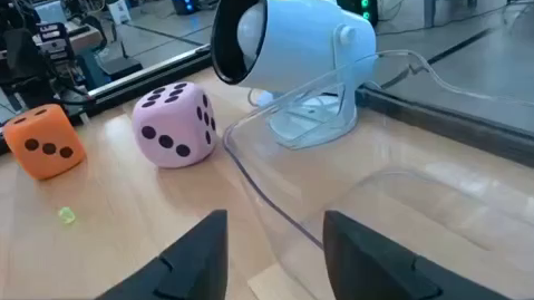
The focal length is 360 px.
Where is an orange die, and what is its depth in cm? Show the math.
Pixel: (45, 145)
Edges: (27, 112), (60, 172)
Span in the image = √((60 − 27)² + (172 − 112)²) = 68 px
Real span ≈ 9.3 cm
Depth = focal length × real span / span in the image = 360 × 9.3 / 68 = 49.2 cm
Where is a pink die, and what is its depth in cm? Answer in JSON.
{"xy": [174, 122], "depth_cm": 39.8}
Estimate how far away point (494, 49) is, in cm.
255.3
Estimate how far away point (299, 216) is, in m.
0.31
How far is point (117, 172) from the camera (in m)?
0.47
